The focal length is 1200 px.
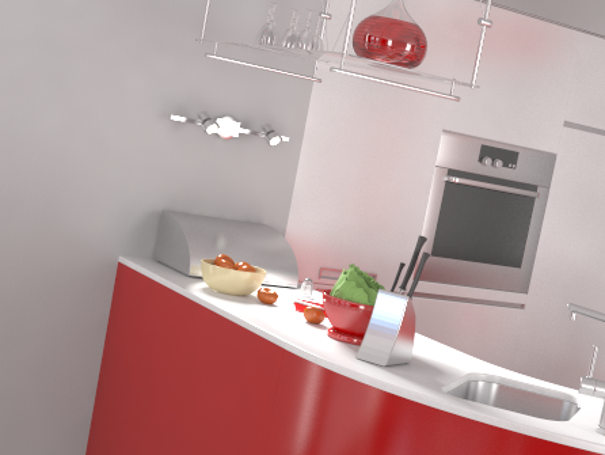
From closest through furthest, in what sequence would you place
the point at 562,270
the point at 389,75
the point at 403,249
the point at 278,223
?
the point at 389,75, the point at 278,223, the point at 403,249, the point at 562,270

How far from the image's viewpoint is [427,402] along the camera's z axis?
271cm

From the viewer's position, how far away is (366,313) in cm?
318

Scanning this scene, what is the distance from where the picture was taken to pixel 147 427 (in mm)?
3761

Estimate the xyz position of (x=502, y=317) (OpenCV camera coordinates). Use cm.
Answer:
(84, 37, 497)

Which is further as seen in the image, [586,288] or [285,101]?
[586,288]

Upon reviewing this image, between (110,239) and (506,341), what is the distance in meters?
1.80

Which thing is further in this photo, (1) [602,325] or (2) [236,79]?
(1) [602,325]

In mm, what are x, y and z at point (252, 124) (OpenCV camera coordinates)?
(-170, -360, 4279)

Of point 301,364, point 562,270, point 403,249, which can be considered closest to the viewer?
point 301,364

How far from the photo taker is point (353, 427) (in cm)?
284

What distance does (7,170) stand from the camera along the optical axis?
154 inches

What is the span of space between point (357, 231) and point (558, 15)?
1236mm

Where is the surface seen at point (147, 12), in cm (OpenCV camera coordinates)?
(-50, -70, 403)

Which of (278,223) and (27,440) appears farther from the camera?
(278,223)

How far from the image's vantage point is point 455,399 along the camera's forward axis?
2.72 meters

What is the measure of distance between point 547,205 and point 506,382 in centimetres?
198

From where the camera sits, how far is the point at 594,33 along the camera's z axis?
495 cm

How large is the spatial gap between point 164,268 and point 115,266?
0.66 ft

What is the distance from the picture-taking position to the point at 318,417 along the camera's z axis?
293 centimetres

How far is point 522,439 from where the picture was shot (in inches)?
102

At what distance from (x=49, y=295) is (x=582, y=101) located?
2.34m

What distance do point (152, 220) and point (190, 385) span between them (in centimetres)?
81
